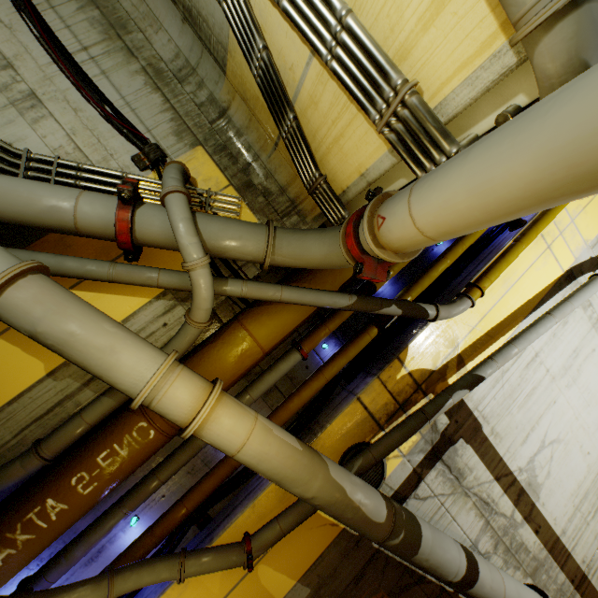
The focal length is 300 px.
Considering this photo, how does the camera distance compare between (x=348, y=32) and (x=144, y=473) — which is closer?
(x=348, y=32)

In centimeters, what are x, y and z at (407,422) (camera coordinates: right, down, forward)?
(160, 182, 439)

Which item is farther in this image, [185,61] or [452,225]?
[185,61]

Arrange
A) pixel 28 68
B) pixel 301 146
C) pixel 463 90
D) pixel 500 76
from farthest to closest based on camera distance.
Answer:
1. pixel 28 68
2. pixel 301 146
3. pixel 463 90
4. pixel 500 76

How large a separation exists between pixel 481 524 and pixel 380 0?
7.19m

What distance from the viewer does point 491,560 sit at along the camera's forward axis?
5.21 m

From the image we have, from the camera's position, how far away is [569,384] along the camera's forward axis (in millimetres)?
5980

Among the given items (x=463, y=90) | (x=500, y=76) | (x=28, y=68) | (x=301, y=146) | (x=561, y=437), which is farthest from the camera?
(x=561, y=437)

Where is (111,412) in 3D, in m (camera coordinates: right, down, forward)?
(-2.20, 1.33, 3.51)

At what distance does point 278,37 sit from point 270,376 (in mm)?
3851

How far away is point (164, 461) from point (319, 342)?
261 cm

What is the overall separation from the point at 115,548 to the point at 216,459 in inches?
64.0

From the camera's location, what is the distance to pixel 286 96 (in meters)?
3.12

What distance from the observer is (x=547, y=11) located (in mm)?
1205

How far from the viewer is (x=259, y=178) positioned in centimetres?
433

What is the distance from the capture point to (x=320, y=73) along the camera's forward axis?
266 cm

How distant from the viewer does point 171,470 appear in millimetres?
3865

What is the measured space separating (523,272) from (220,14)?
20.7ft

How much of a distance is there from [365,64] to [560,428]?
7.27 metres

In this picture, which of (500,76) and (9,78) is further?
(9,78)

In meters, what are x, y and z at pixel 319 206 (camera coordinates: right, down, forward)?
(0.26, -1.21, 3.94)

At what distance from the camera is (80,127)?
373 centimetres

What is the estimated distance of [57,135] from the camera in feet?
12.0
